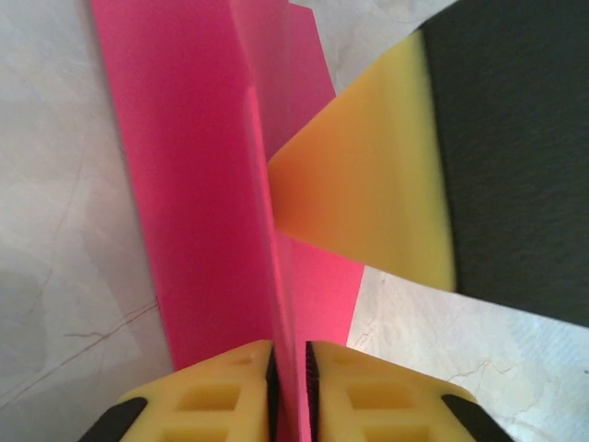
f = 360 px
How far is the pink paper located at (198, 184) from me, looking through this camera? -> around 9.5 cm
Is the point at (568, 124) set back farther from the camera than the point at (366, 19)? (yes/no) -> no
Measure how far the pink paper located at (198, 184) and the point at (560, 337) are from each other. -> around 32.4 cm
